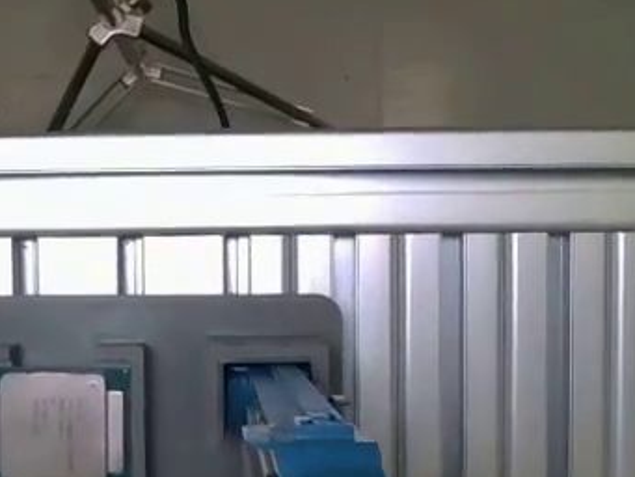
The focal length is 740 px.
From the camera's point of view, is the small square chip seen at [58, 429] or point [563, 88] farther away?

point [563, 88]

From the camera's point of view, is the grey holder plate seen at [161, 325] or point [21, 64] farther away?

point [21, 64]

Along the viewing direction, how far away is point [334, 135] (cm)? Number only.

29.8

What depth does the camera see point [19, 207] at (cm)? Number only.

27.7

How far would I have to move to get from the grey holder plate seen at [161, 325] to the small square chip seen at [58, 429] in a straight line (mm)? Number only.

52

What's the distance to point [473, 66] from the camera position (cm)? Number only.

113.9

